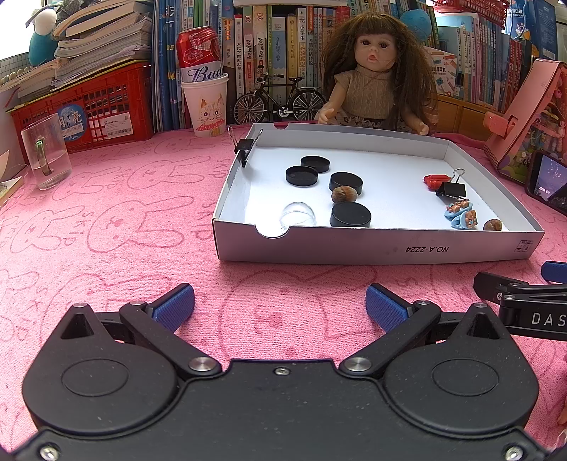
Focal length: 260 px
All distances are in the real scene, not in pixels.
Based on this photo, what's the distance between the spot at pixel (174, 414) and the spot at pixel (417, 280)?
roughly 173 millimeters

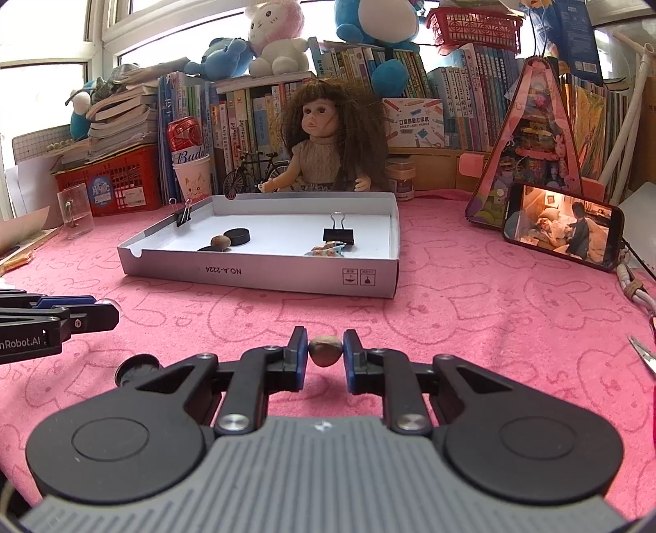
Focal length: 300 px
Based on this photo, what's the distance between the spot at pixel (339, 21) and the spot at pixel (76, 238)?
roughly 708 millimeters

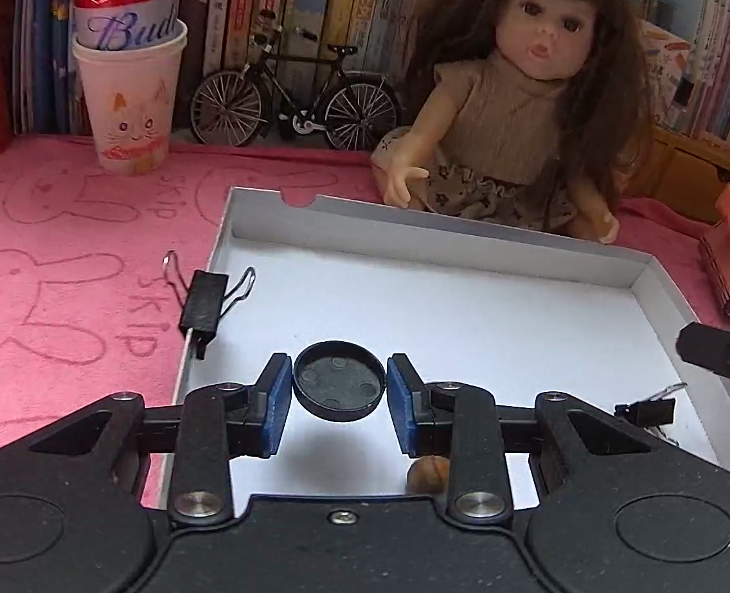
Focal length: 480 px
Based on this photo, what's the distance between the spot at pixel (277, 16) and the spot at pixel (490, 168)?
roughly 203 millimeters

